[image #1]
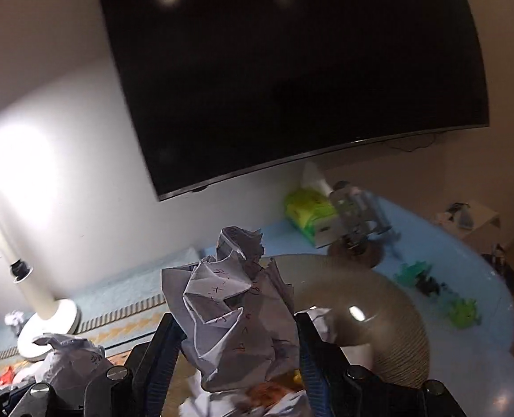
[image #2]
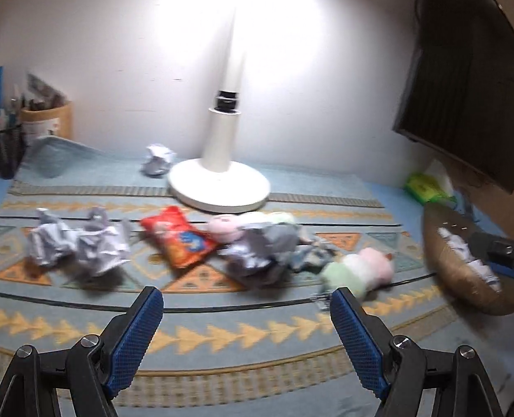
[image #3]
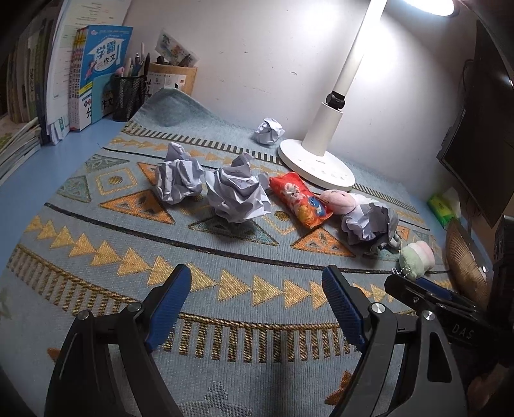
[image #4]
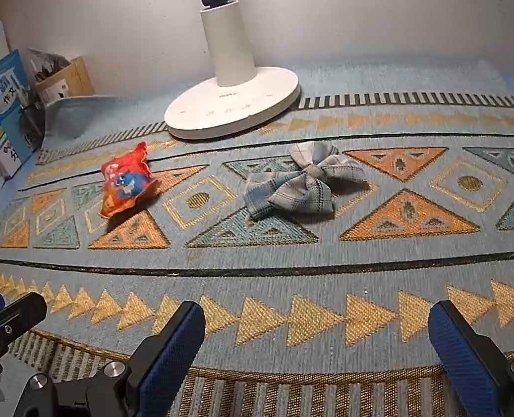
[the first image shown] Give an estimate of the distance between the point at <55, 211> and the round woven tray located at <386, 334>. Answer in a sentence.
The round woven tray located at <386, 334> lies at a distance from the point at <55, 211> of about 0.536 meters.

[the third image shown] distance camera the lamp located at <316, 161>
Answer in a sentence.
The lamp located at <316, 161> sits 0.327 meters from the camera.

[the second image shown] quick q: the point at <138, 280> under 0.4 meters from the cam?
yes

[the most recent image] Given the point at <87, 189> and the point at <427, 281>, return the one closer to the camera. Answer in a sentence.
Measured from the camera, the closer of the point at <87, 189> and the point at <427, 281> is the point at <427, 281>.

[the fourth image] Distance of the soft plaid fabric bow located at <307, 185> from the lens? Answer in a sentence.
Relative to the camera, the soft plaid fabric bow located at <307, 185> sits at a depth of 0.182 meters.

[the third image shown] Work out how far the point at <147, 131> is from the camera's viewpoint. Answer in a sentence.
From the lens, the point at <147, 131> is about 0.275 meters away.

